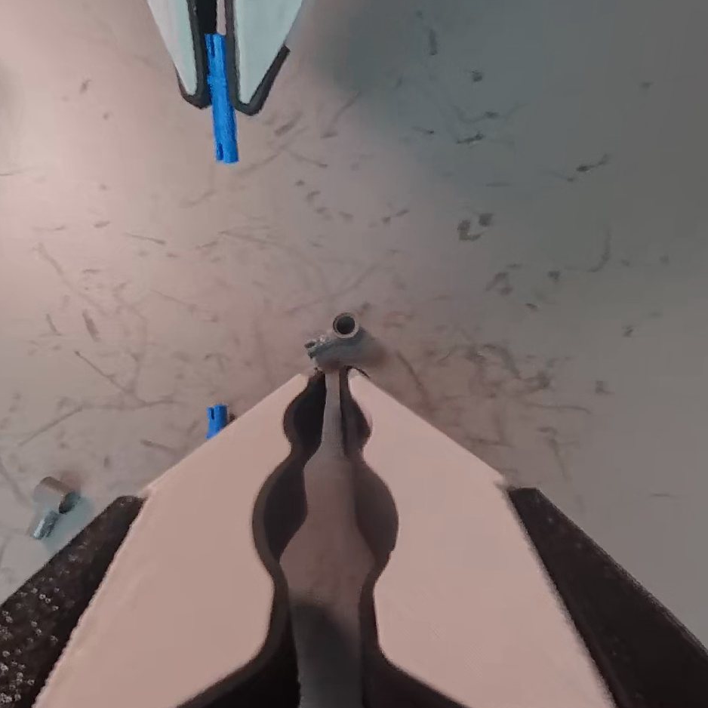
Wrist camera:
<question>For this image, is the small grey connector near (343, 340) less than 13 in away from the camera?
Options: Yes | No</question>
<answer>Yes</answer>
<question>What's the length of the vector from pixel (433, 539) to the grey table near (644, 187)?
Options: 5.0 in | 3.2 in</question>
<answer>5.0 in</answer>
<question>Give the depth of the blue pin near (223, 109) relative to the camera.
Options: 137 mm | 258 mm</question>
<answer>137 mm</answer>
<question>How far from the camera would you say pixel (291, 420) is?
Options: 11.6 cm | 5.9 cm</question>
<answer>11.6 cm</answer>
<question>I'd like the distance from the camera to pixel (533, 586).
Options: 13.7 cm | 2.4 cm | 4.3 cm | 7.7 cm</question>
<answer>7.7 cm</answer>
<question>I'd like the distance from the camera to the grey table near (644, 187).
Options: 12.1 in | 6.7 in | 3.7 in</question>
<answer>6.7 in</answer>
